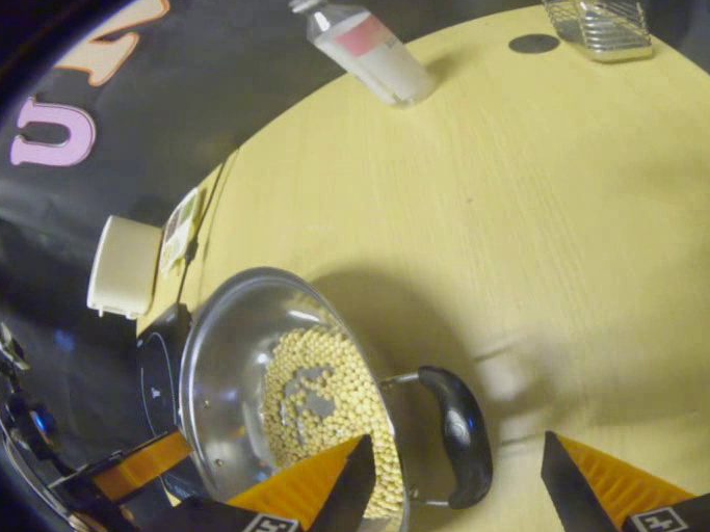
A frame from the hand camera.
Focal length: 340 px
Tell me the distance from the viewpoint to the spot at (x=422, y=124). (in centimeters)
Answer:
29.7 centimeters or so.
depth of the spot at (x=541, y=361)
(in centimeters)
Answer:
16.6 centimeters from the camera.
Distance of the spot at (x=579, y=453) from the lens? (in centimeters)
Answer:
It's about 8.5 centimeters away.
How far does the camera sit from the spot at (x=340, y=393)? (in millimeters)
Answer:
Roughly 253 millimeters.
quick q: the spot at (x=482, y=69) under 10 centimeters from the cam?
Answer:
no
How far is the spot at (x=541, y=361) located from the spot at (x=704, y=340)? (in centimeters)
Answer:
roughly 10.6 centimeters
